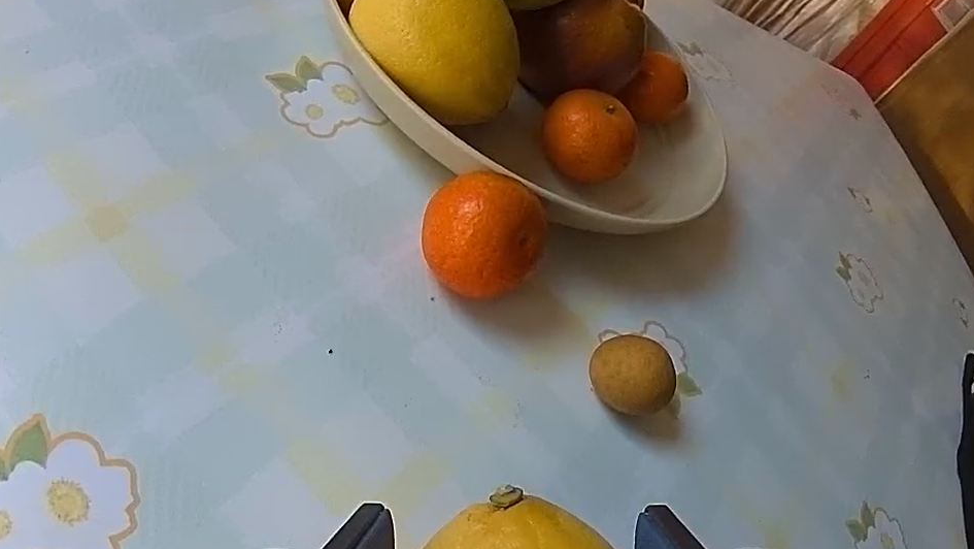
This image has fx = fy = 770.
Does the width of the small brown fruit at (631, 370) exceed 1 centimetre? (yes/no)

Yes

Which is at a greater distance from the camera, the small brown fruit at (631, 370) or the plate at (677, 174)?

The plate

